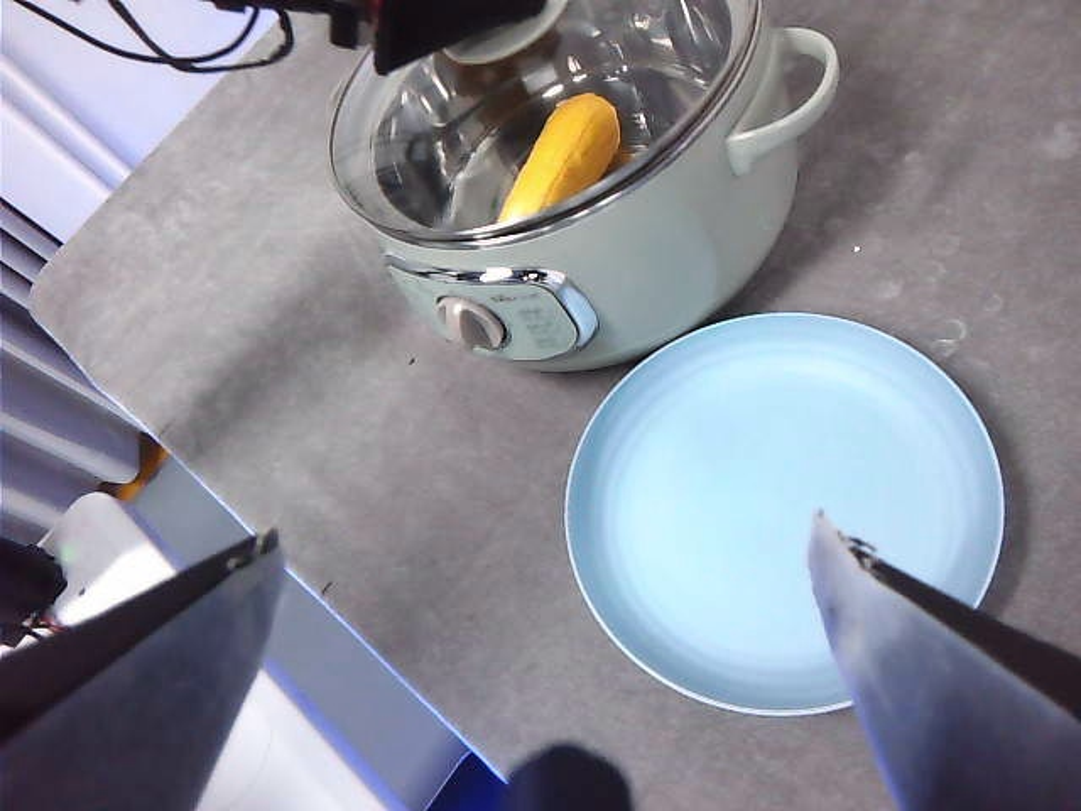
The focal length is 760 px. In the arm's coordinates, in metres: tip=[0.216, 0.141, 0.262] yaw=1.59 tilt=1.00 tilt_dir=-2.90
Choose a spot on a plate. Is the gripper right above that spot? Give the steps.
Plate: at (787, 509)
Spot straight below the gripper: (736, 770)
Gap right in the picture ≈ 0.041 m
Gap up in the picture ≈ 0.113 m
Picture right, in the arm's axes = (cos(yaw), sin(yaw)) = (cos(1.59), sin(1.59)) = (-0.019, 1.000)
Picture up, in the arm's axes = (-sin(yaw), cos(yaw)) = (-1.000, -0.019)
Move = gap right × picture right + gap up × picture up = 0.041 × (-0.019, 1.000) + 0.113 × (-1.000, -0.019) = (-0.114, 0.039) m
New position = tip + move = (0.216, 0.141) + (-0.114, 0.039) = (0.102, 0.180) m
Distance to move = √((-0.114)² + 0.039²) = 0.120 m
Lined up (within 0.02 m)? 0.120 ≥ 0.02, so no
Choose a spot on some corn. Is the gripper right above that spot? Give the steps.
Corn: at (563, 152)
Spot straight below the gripper: (736, 770)
Gap right in the picture ≈ -0.047 m
Gap up in the picture ≈ 0.313 m
Picture right, in the arm's axes = (cos(yaw), sin(yaw)) = (cos(1.59), sin(1.59)) = (-0.019, 1.000)
Picture up, in the arm's axes = (-sin(yaw), cos(yaw)) = (-1.000, -0.019)
Move = gap right × picture right + gap up × picture up = -0.047 × (-0.019, 1.000) + 0.313 × (-1.000, -0.019) = (-0.312, -0.053) m
New position = tip + move = (0.216, 0.141) + (-0.312, -0.053) = (-0.096, 0.088) m
Distance to move = √((-0.312)² + (-0.053)²) = 0.316 m
Lined up (within 0.02 m)? 0.316 ≥ 0.02, so no
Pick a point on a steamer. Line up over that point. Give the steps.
Steamer: at (674, 220)
Spot straight below the gripper: (736, 770)
Gap right in the picture ≈ 0.014 m, ignoring height (the point only appears left of the landing spot because of the viewpoint)
Gap up in the picture ≈ 0.219 m
Picture right, in the arm's axes = (cos(yaw), sin(yaw)) = (cos(1.59), sin(1.59)) = (-0.019, 1.000)
Picture up, in the arm's axes = (-sin(yaw), cos(yaw)) = (-1.000, -0.019)
Move = gap right × picture right + gap up × picture up = 0.014 × (-0.019, 1.000) + 0.219 × (-1.000, -0.019) = (-0.219, 0.010) m
New position = tip + move = (0.216, 0.141) + (-0.219, 0.010) = (-0.003, 0.151) m
Distance to move = √((-0.219)² + 0.010²) = 0.219 m
Lined up to begin with (within 0.02 m)? 0.219 ≥ 0.02, so no
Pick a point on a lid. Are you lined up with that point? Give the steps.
Lid: at (659, 68)
Spot straight below the gripper: (736, 770)
Gap right in the picture ≈ 0.012 m, ignoring height (the point only appears left of the landing spot because of the viewpoint)
Gap up in the picture ≈ 0.384 m
Picture right, in the arm's axes = (cos(yaw), sin(yaw)) = (cos(1.59), sin(1.59)) = (-0.019, 1.000)
Picture up, in the arm's axes = (-sin(yaw), cos(yaw)) = (-1.000, -0.019)
Move = gap right × picture right + gap up × picture up = 0.012 × (-0.019, 1.000) + 0.384 × (-1.000, -0.019) = (-0.384, 0.005) m
New position = tip + move = (0.216, 0.141) + (-0.384, 0.005) = (-0.168, 0.146) m
Distance to move = √((-0.384)² + 0.005²) = 0.384 m
Lined up (within 0.02 m)? 0.384 ≥ 0.02, so no
